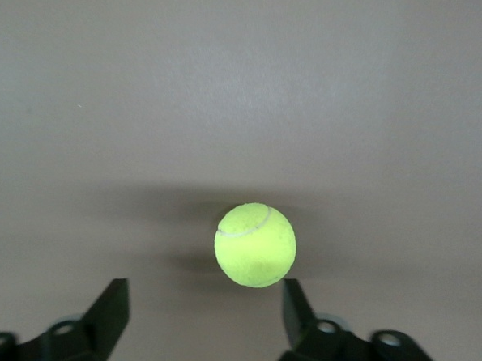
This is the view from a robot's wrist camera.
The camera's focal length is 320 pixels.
Query: For this image, determine the depth of the tennis ball @ (253, 241). Measure in millimetres.
Result: The tennis ball @ (253, 241) sits about 222 millimetres away.
Query: Verify: TCP axis passes within 20 millimetres of the tennis ball @ (253, 241).
Result: Nope
